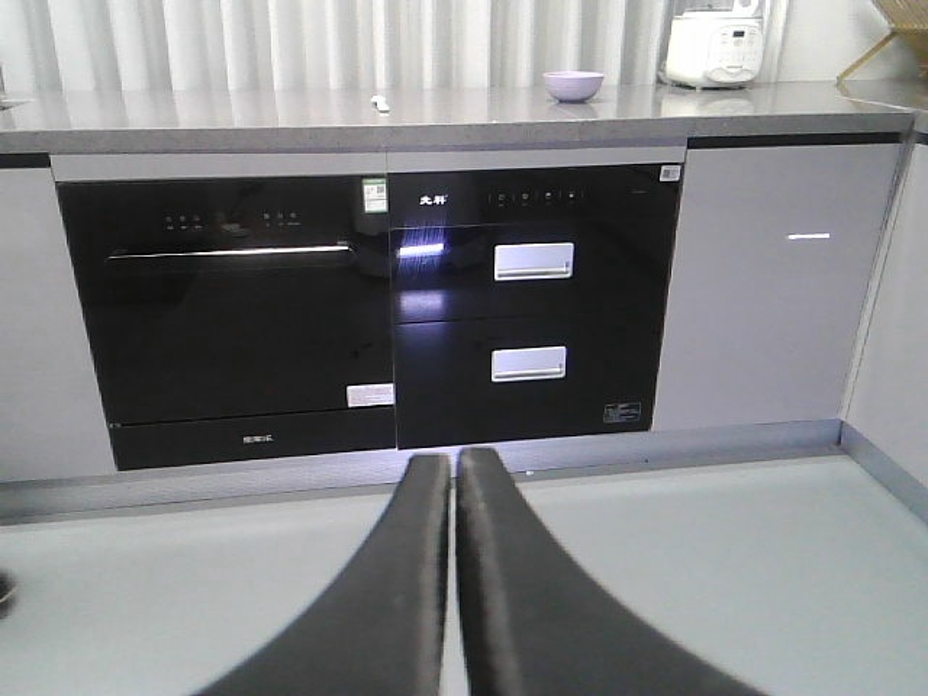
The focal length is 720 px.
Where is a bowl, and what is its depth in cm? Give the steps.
Position in the image: (569, 86)
Edge pixels: (545, 86), (599, 86)
Size in the image = 599 − 545 = 54 px
Actual size ≈ 11.3 cm
Depth = focal length × actual size ÷ size in the image = 720 × 11.3 ÷ 54 = 150.7 cm
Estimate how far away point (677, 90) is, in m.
1.769
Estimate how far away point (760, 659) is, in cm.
119.1
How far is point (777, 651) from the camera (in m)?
1.203
